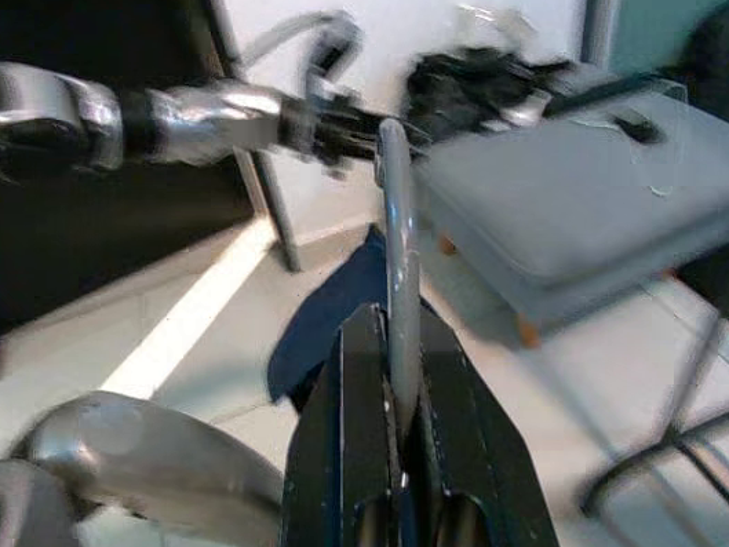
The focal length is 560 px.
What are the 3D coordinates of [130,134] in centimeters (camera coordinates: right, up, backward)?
(-18.4, 10.9, -42.5)

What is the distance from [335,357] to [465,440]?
2.2cm

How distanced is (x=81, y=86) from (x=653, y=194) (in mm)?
878

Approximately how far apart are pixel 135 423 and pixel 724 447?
0.959 meters

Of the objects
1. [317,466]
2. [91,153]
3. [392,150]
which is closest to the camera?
[317,466]

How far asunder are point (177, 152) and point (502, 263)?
69.3 cm

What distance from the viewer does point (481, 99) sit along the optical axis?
1.090 m

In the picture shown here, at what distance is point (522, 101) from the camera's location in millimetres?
1117

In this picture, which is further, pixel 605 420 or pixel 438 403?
pixel 605 420

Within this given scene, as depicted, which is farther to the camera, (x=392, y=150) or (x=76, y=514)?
(x=76, y=514)

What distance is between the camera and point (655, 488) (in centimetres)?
94.6

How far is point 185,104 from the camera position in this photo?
0.454 metres

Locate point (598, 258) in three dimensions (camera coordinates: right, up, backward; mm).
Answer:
(379, 26, -915)

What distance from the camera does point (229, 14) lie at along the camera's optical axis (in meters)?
1.025

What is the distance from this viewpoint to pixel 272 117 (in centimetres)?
49.5

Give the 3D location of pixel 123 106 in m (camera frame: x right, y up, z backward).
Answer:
(-0.189, 0.130, -0.421)

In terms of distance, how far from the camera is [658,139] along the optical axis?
3.334ft

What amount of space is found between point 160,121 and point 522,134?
816mm

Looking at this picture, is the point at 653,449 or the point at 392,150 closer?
the point at 392,150

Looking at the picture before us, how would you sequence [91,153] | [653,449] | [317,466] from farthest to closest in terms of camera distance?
[653,449] → [91,153] → [317,466]

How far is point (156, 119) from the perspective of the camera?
43.7cm

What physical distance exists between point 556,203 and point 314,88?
0.586 metres

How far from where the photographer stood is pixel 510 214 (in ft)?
3.145
